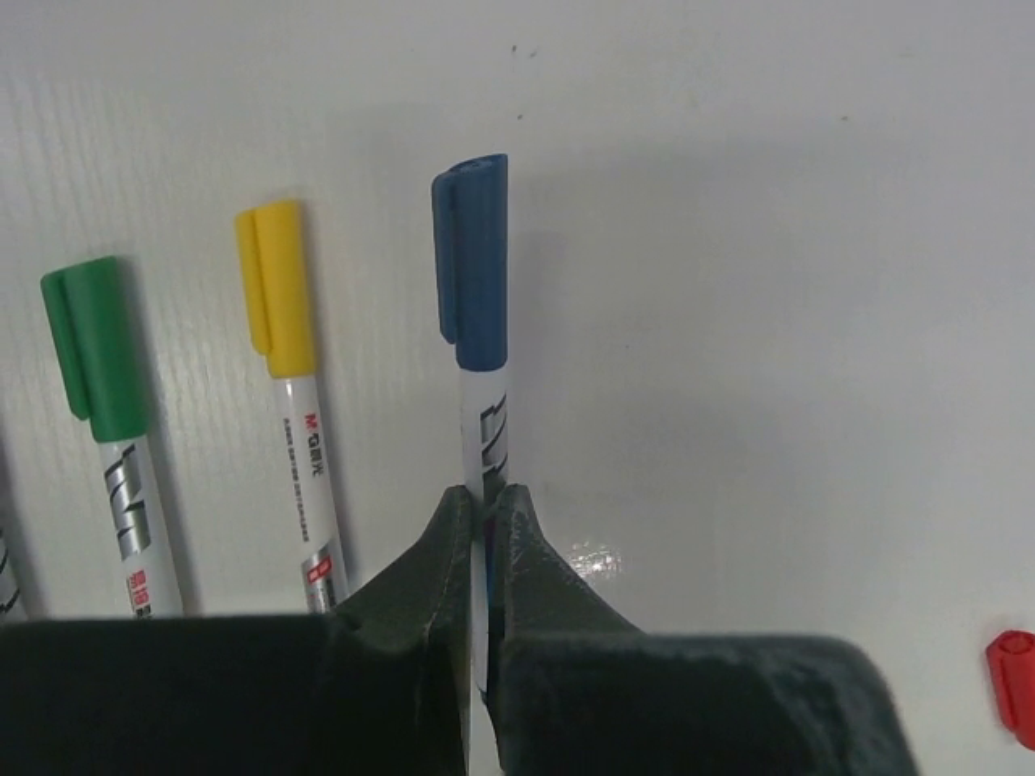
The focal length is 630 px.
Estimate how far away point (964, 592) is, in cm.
20.8
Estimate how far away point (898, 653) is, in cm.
20.5
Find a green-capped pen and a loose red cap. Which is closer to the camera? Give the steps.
Green-capped pen: pixel (97, 348), depth ~ 13.7 cm
Loose red cap: pixel (1011, 687), depth ~ 20.8 cm
Compare the depths: 13.7 < 20.8
Answer: green-capped pen
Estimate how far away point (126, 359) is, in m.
0.142
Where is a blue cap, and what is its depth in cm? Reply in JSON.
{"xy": [473, 267], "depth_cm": 12.1}
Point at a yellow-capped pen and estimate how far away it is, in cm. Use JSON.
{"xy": [283, 324], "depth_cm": 14.5}
